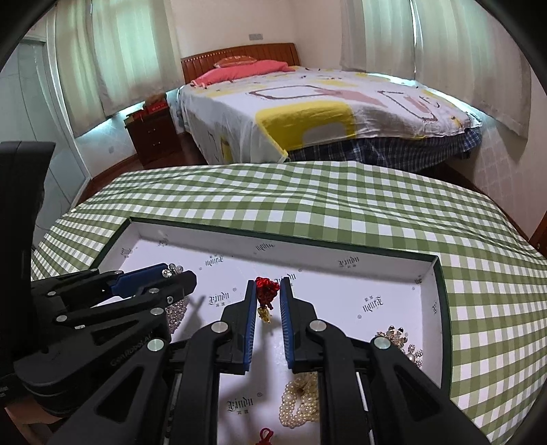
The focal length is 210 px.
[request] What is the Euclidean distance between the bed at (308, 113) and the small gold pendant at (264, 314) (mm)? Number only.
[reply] 362
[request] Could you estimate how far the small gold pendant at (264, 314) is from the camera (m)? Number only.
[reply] 0.13
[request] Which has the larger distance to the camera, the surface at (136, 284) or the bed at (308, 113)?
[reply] bed at (308, 113)
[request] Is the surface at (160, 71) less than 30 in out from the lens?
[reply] No.
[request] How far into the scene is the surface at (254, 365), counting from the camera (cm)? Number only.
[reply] 13
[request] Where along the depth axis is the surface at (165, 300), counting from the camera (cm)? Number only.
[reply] 11
